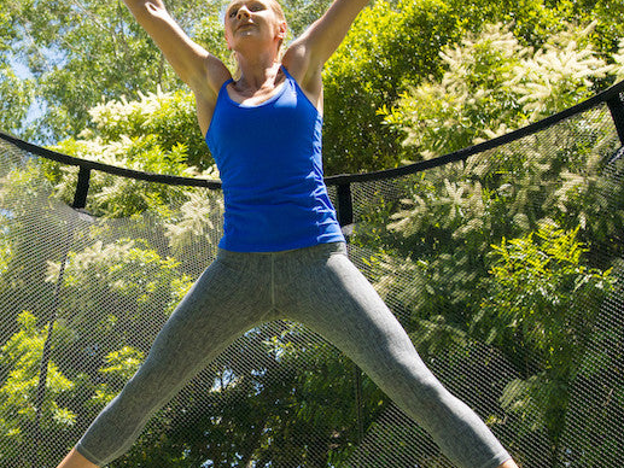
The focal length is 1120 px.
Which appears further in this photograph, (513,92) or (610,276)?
(513,92)

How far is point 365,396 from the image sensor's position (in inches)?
135

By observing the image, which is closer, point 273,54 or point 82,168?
point 273,54

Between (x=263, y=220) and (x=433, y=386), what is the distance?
42 centimetres

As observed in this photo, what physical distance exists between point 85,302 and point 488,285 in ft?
3.87

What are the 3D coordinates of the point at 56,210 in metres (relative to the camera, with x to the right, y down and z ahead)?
(-0.78, -0.08, 3.43)

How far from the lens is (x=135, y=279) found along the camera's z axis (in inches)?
138

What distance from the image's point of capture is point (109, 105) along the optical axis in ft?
23.7

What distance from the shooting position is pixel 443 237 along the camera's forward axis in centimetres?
347

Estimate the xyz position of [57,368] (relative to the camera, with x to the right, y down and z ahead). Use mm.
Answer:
(-758, 405, 3317)

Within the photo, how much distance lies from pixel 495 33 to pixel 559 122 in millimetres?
2462

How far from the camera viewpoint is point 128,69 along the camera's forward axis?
46.6 ft

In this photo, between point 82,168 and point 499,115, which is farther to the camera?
point 499,115

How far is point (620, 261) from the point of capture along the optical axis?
3.17 meters

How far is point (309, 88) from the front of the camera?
2.28m

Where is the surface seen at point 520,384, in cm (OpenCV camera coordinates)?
(55, 41, 324)

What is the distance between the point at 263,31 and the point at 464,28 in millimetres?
4959

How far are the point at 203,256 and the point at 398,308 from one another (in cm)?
62

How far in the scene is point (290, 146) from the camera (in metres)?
2.14

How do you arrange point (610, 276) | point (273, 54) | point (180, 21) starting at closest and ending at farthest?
point (273, 54)
point (610, 276)
point (180, 21)

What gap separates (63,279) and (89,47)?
11.2 meters

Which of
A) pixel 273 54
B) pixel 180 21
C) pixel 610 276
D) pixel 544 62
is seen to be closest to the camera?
pixel 273 54

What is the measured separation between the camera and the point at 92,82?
45.8 feet
